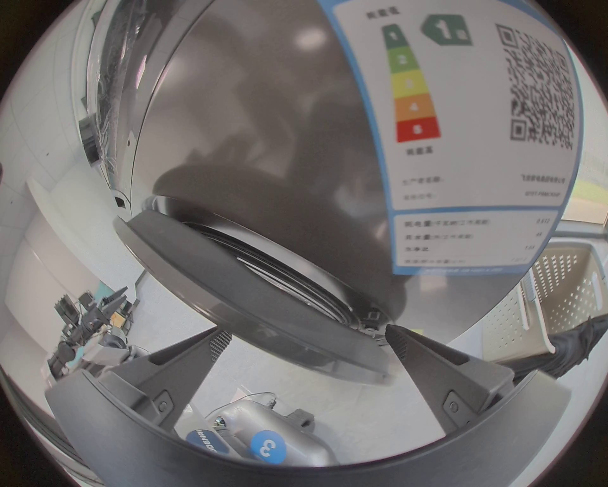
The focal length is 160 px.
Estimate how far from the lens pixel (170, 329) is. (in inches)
40.5 in
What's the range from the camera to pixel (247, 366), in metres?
0.616 m
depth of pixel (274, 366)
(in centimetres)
58.0 cm
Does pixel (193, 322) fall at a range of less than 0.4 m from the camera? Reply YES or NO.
NO
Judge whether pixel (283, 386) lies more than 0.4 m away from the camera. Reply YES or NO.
YES
